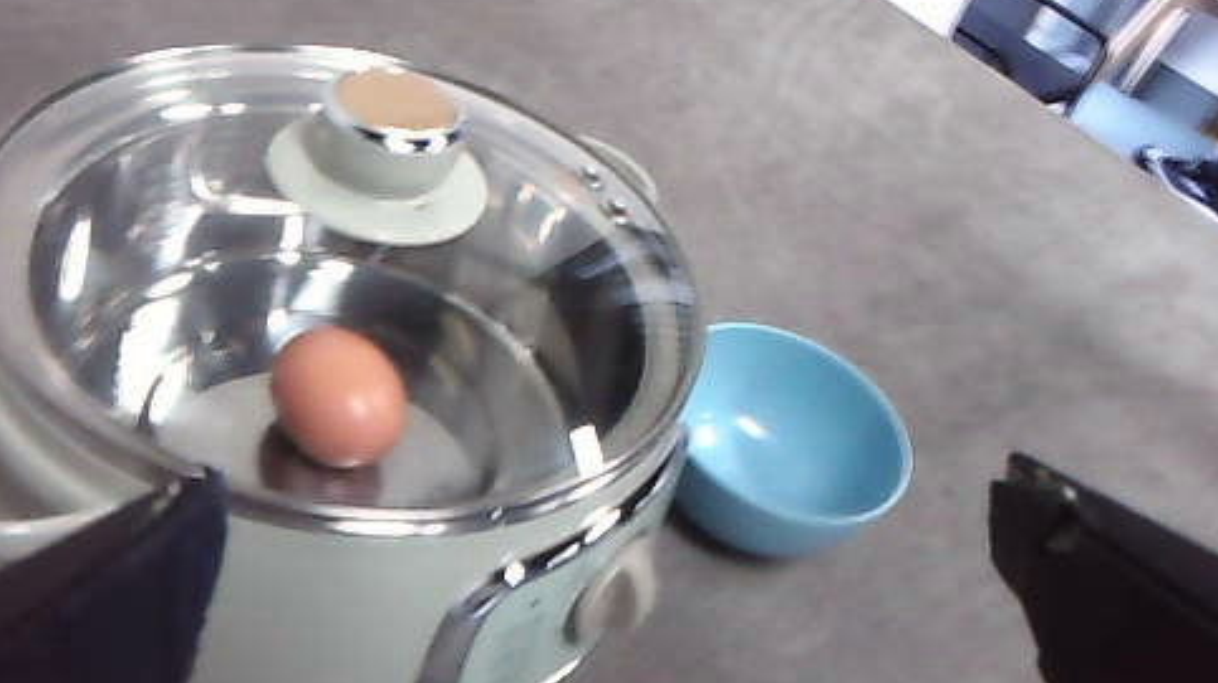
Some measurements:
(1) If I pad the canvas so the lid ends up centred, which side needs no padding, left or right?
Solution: Right.
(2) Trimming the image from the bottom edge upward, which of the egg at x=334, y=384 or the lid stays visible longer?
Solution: The lid.
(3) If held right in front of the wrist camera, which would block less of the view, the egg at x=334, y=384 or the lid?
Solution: The egg.
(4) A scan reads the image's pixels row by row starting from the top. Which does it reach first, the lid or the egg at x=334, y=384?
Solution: The lid.
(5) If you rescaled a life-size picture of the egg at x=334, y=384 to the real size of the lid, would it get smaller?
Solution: No.
